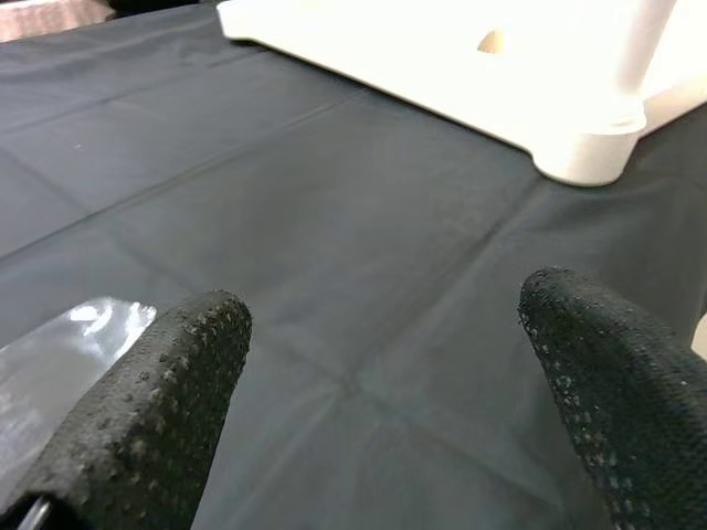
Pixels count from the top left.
**Distance of pixel 393,167 from camera < 130 mm? True or false?**
False

**distance from camera to pixel 67,240? (Unit: mm) Digits only.**
251

**What's the range from the camera to pixel 453,458? (Unit: mm) Digits only.**
146

